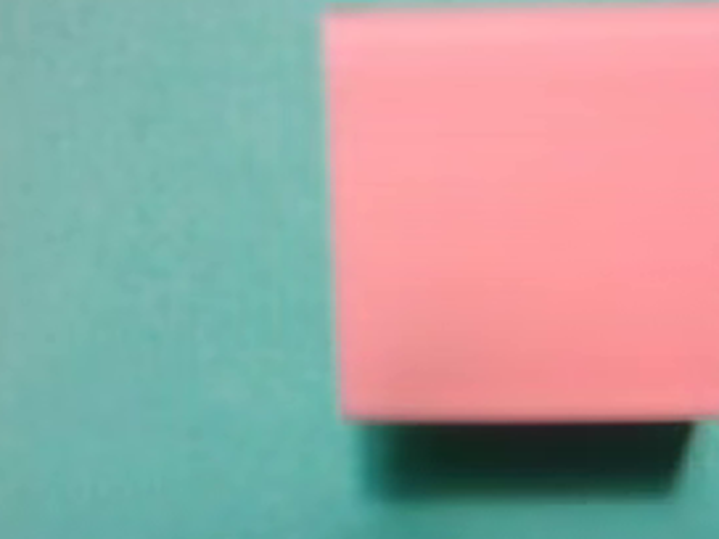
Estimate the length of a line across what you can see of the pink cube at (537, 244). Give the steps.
Physical span ~ 3.0 cm
Opposite edges: (532, 8), (541, 420)
Apparent span = sqrt((541 - 532)**2 + (420 - 8)**2) = 412 px
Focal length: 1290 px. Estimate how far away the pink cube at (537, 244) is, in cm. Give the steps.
Distance = focal length * physical span / apparent span = 1290 * 3.0 / 412 = 9.4 cm
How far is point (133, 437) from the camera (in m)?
0.130
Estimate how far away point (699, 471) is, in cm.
12.8
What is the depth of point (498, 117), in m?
0.095
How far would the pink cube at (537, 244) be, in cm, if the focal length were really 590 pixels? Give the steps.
Distance = focal length * physical span / apparent span = 590 * 3.0 / 412 = 4.3 cm
